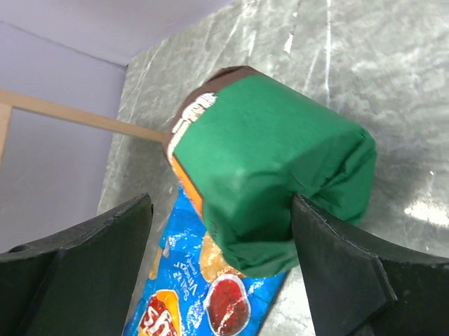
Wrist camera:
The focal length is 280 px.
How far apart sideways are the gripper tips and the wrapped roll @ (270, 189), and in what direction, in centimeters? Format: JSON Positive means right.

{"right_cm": 2.6}

